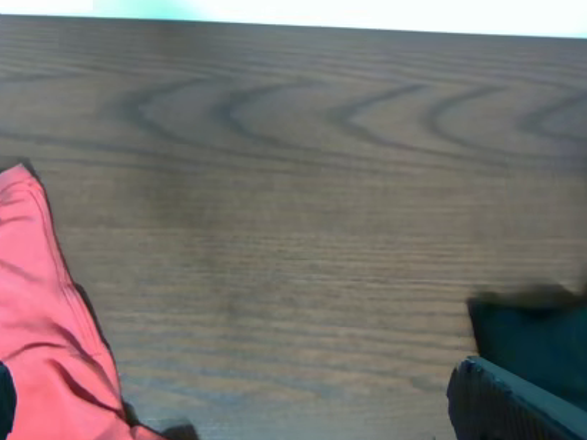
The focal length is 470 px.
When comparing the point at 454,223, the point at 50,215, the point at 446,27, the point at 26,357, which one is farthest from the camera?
the point at 446,27

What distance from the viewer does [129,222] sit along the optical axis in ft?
1.248

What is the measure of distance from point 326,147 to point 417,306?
16.3cm

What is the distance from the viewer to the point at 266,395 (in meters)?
0.367

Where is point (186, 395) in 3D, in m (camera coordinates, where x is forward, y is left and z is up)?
(0.353, 0.084, -0.136)

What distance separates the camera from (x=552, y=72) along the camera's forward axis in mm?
525

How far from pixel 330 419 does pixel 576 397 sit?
20.9 centimetres

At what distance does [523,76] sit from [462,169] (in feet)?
0.448

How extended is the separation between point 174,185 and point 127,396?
6.97 inches

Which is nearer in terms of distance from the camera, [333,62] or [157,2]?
[157,2]

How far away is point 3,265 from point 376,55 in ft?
1.308

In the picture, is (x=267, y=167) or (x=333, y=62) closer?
(x=267, y=167)

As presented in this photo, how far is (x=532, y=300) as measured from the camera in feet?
1.453

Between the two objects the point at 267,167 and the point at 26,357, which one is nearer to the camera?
the point at 26,357

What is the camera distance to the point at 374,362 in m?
0.394

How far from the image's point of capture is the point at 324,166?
1.428 feet

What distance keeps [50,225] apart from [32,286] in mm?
51

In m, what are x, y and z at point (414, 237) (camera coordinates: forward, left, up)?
(0.435, -0.107, -0.016)

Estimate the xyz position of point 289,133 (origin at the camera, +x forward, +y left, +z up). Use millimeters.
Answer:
(437, 5, 81)

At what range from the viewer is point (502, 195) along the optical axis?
1.535 feet

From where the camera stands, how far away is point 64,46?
41.2 centimetres

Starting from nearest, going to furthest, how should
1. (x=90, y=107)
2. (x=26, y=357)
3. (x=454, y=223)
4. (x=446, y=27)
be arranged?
1. (x=26, y=357)
2. (x=90, y=107)
3. (x=454, y=223)
4. (x=446, y=27)

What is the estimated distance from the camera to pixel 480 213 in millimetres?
457
